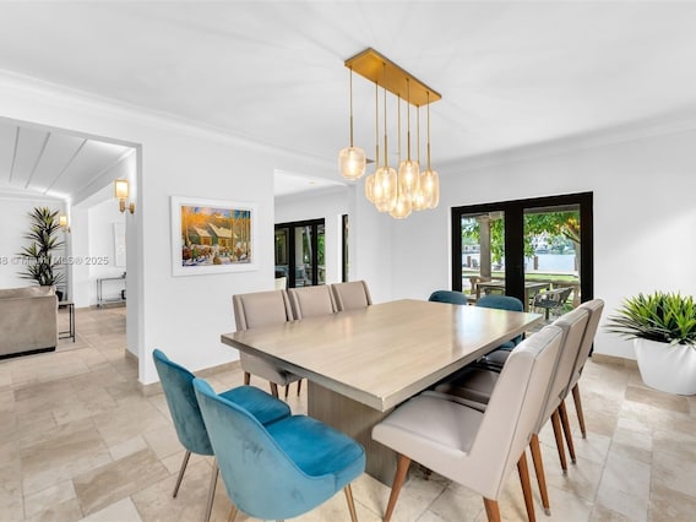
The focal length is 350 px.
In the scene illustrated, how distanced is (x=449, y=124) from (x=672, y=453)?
3015 millimetres

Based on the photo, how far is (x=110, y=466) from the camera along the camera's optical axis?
6.71 ft

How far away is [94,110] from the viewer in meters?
2.78

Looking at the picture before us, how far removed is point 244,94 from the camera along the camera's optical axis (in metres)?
2.73

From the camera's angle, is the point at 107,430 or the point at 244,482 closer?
the point at 244,482

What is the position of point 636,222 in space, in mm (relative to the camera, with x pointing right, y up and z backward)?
(3016, 404, -3686)

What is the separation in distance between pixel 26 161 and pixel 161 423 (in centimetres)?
437

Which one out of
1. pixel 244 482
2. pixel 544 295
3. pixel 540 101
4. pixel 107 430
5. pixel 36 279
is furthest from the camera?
pixel 36 279

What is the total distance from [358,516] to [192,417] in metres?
0.92

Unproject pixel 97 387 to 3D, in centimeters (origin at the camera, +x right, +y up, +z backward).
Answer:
(-235, -119, -322)

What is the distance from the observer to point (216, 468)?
155 cm

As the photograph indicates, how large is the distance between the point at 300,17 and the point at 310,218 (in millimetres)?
5817

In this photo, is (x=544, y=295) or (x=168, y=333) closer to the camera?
(x=168, y=333)

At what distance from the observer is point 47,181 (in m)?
5.75

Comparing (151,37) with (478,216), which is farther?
(478,216)

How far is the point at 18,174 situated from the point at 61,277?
303 cm

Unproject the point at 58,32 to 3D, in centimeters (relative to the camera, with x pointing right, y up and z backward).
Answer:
(-164, 129, -194)

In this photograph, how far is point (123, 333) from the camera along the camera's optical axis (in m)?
5.24

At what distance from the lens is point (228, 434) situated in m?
1.11

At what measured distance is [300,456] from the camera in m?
1.37

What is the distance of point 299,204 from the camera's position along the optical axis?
7797 mm

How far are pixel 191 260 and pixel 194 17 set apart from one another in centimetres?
214

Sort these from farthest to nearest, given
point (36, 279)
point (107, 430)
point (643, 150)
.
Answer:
point (36, 279) > point (643, 150) > point (107, 430)
